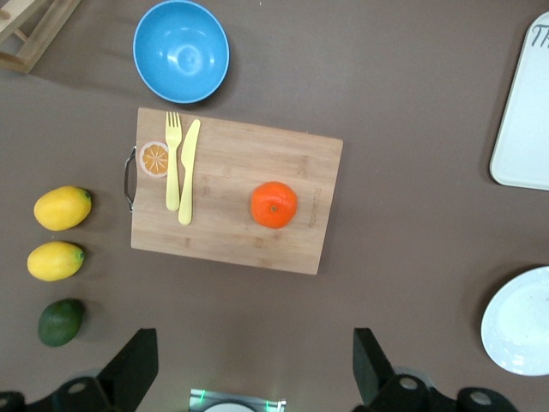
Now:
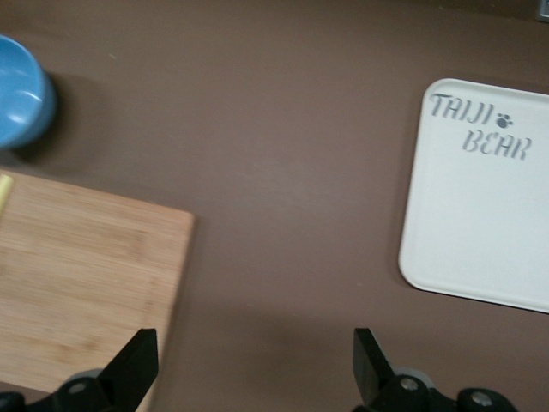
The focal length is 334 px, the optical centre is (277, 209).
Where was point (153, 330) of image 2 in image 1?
on the gripper
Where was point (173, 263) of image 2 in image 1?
[330, 177]
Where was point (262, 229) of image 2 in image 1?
[391, 148]
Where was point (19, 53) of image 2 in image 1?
[199, 15]
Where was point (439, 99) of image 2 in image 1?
[539, 29]
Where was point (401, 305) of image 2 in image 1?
[487, 196]
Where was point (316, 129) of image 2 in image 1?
[436, 64]
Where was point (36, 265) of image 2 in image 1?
[230, 186]
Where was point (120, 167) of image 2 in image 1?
[280, 106]
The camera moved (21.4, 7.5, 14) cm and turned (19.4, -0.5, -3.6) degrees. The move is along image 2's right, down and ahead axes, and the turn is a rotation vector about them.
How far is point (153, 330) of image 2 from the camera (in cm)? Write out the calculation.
Same point in image 1: it moves with the camera, so can't triangulate
Estimated depth ≈ 15.1 cm
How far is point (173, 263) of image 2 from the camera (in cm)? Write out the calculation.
Same point in image 1: (330, 177)
Lens distortion: small
With the camera's turn undone = (330, 177) rotated by (-19.4, 0.5, 3.6) degrees = (333, 295)
Parallax in x = 333 - 173 = 160 px
Pixels from centre = 333 - 277 = 56 px
Depth = (focal length × move right - pixels from centre × move ahead) / parallax = (334 × 21.4 - 56 × 14) / 160 = (7147.6 - 784) / 160 = 6363.6 / 160 = 39.8 cm
